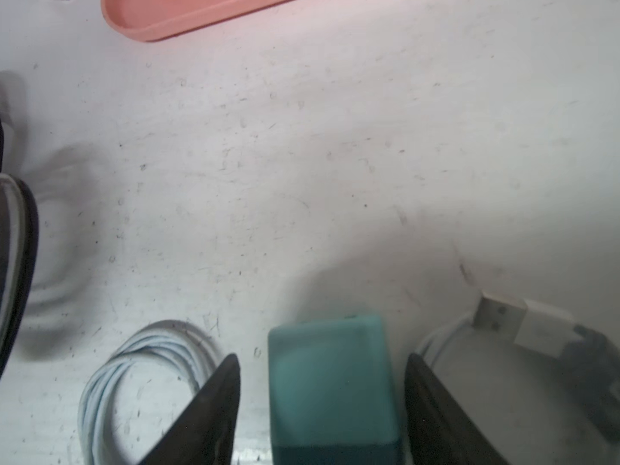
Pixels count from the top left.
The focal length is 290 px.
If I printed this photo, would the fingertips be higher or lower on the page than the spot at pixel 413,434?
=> higher
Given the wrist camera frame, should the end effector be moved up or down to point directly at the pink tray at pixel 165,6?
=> up
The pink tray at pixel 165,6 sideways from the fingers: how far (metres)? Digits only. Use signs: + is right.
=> -0.098
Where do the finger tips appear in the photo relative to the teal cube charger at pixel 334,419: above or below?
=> above
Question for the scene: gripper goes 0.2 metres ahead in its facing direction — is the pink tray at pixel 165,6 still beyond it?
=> nope
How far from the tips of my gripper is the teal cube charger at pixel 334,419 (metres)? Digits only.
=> 0.022
